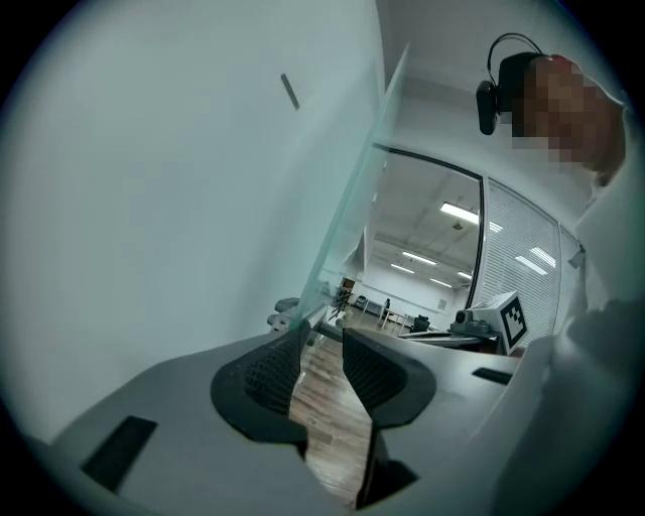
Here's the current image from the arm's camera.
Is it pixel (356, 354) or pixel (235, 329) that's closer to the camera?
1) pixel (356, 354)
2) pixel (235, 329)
1
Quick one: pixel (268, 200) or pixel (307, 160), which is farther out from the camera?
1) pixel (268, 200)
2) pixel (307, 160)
2
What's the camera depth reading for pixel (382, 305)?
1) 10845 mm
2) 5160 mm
2
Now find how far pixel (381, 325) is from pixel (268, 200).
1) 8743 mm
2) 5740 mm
2
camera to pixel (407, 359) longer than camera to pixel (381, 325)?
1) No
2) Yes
1
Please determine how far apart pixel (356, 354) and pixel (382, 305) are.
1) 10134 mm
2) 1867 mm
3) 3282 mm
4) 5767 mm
4
